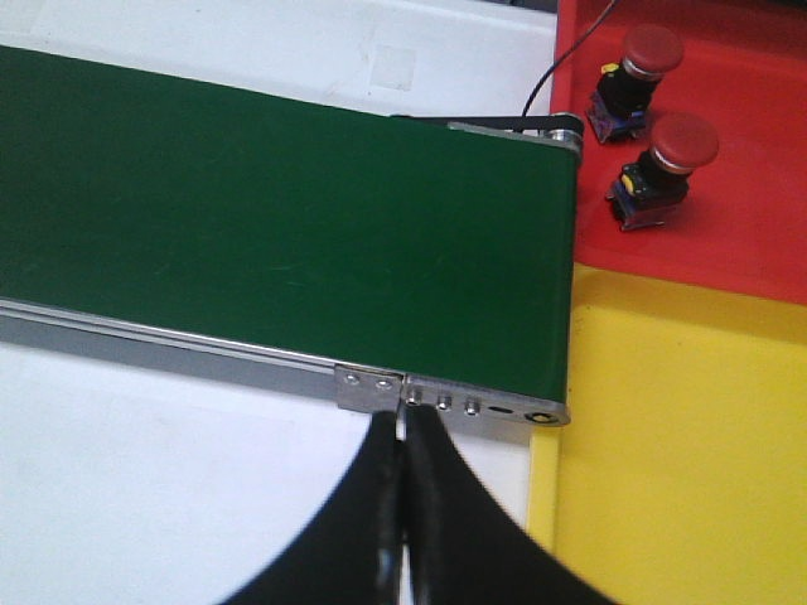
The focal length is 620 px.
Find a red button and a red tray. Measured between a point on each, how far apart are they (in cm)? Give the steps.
Red button: pixel (653, 49), depth ~ 38.6 cm
Red tray: pixel (735, 238), depth ~ 41.7 cm
Offset in the image plane ~ 13.2 cm
Depth offset = 41.7 - 38.6 = 3.1 cm
Total distance = sqrt(offset in the image plane**2 + depth offset**2) = sqrt(13.2**2 + 3.1**2) = 13.6 cm
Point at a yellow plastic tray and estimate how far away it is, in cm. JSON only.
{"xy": [676, 501], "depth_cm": 34.0}
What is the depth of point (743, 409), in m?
0.36
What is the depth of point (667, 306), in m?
0.38
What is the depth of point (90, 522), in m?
0.32
